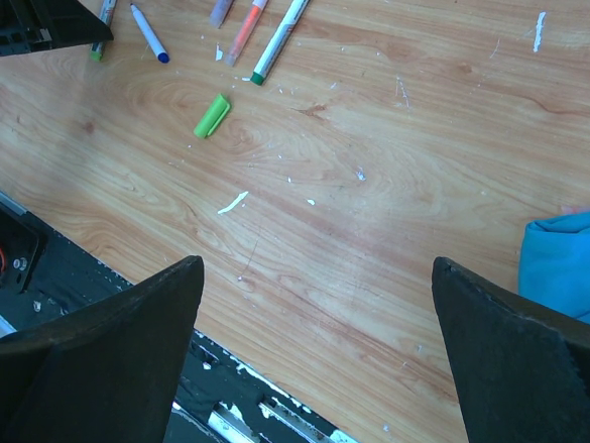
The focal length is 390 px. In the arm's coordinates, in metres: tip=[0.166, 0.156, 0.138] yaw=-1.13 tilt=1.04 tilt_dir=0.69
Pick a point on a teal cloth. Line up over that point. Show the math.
Teal cloth: at (581, 260)
Spot straight below the gripper: (385, 262)
Offset right in the picture ≈ 0.109 m
Offset up in the picture ≈ 0.002 m
Picture right, in the arm's axes = (cos(yaw), sin(yaw)) = (cos(-1.13), sin(-1.13)) = (0.427, -0.904)
Picture up, in the arm's axes = (-sin(yaw), cos(yaw)) = (0.904, 0.427)
Move = offset right * picture right + offset up * picture up = 0.109 * (0.427, -0.904) + 0.002 * (0.904, 0.427) = (0.048, -0.098) m
New position = tip + move = (0.166, 0.156) + (0.048, -0.098) = (0.214, 0.058) m
Length of the move = sqrt(0.048^2 + (-0.098)^2) = 0.109 m
Already lined up (within 0.02 m)? 0.109 >= 0.02, so no
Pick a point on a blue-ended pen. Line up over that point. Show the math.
Blue-ended pen: at (155, 44)
Spot straight below the gripper: (385, 262)
Offset right in the picture ≈ -0.217 m
Offset up in the picture ≈ 0.206 m
Picture right, in the arm's axes = (cos(yaw), sin(yaw)) = (cos(-1.13), sin(-1.13)) = (0.427, -0.904)
Picture up, in the arm's axes = (-sin(yaw), cos(yaw)) = (0.904, 0.427)
Move = offset right * picture right + offset up * picture up = -0.217 * (0.427, -0.904) + 0.206 * (0.904, 0.427) = (0.094, 0.284) m
New position = tip + move = (0.166, 0.156) + (0.094, 0.284) = (0.260, 0.440) m
Length of the move = sqrt(0.094^2 + 0.284^2) = 0.299 m
Already lined up (within 0.02 m)? 0.299 >= 0.02, so no
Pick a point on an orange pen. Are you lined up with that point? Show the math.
Orange pen: at (243, 38)
Spot straight below the gripper: (385, 262)
Offset right in the picture ≈ -0.117 m
Offset up in the picture ≈ 0.190 m
Picture right, in the arm's axes = (cos(yaw), sin(yaw)) = (cos(-1.13), sin(-1.13)) = (0.427, -0.904)
Picture up, in the arm's axes = (-sin(yaw), cos(yaw)) = (0.904, 0.427)
Move = offset right * picture right + offset up * picture up = -0.117 * (0.427, -0.904) + 0.190 * (0.904, 0.427) = (0.122, 0.187) m
New position = tip + move = (0.166, 0.156) + (0.122, 0.187) = (0.288, 0.343) m
Length of the move = sqrt(0.122^2 + 0.187^2) = 0.223 m
Lined up (within 0.02 m)? 0.223 >= 0.02, so no
